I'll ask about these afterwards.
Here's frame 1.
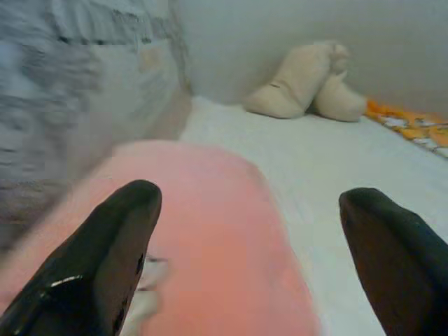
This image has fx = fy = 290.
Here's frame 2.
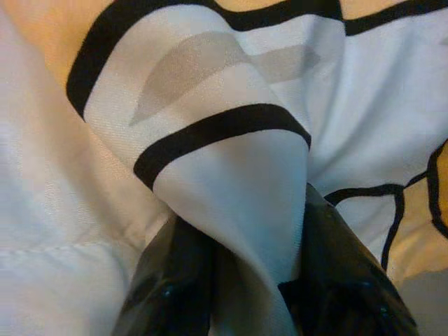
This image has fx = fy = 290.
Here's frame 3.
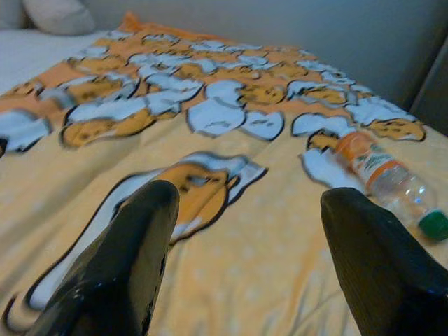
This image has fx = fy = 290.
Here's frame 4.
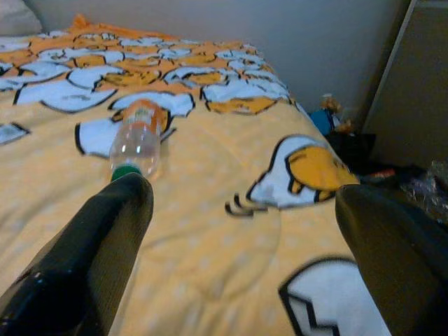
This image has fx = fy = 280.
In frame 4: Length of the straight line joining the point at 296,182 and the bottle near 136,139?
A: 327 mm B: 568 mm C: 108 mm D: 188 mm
D: 188 mm
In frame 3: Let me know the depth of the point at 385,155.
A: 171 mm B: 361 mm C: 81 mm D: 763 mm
B: 361 mm
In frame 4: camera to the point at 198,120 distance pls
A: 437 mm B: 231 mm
A: 437 mm
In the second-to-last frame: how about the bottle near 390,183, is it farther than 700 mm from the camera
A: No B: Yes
A: No
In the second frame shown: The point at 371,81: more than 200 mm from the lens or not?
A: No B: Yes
A: No
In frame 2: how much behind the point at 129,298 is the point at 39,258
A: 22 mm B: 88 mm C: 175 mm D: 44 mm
A: 22 mm
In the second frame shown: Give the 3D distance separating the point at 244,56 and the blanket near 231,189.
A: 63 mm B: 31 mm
B: 31 mm
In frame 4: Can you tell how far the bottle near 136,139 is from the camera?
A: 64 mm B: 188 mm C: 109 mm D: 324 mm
D: 324 mm
